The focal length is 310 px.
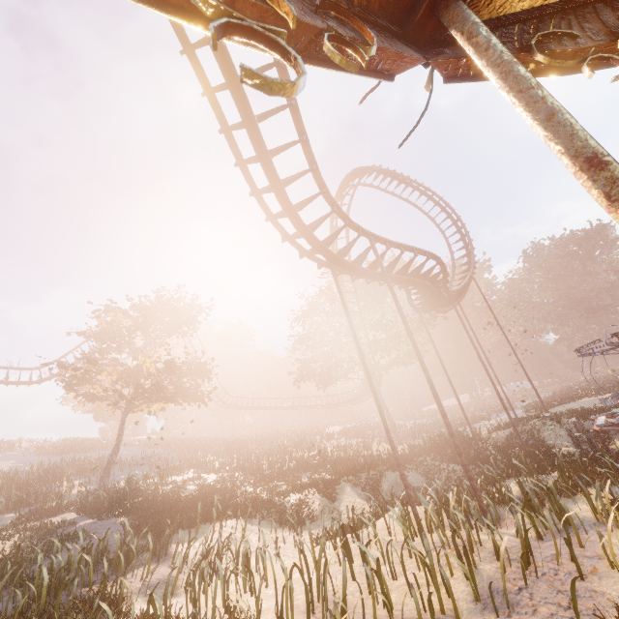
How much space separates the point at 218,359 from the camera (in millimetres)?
79062

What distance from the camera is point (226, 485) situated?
20641 mm

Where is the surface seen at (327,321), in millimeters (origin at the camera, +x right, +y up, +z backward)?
(1852, -1251, -32031)

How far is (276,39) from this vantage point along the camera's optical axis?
837mm

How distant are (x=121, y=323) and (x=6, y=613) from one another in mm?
20074

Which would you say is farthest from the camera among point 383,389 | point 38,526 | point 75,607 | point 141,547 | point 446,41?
point 383,389

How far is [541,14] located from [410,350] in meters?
34.2

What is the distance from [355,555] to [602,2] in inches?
385

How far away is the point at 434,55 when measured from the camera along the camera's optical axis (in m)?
1.56

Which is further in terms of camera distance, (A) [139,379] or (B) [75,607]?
(A) [139,379]

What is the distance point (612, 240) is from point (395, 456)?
72.1 m

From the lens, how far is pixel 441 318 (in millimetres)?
75250

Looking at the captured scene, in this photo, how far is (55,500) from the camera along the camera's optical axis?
2136 cm

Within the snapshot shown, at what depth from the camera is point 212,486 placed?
21.5m

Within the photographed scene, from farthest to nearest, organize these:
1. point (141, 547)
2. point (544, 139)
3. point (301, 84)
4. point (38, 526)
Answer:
point (38, 526), point (141, 547), point (544, 139), point (301, 84)

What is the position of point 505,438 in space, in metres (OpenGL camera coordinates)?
(13.24, -8.73, -20.92)

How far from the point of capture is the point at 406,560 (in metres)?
7.00

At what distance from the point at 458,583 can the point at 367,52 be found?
26.5ft

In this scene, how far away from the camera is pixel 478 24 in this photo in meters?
1.24

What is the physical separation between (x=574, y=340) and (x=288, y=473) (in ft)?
288

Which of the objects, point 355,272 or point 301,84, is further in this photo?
point 355,272

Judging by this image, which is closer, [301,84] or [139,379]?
[301,84]

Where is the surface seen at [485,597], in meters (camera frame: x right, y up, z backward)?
(3.01, -4.93, -5.30)
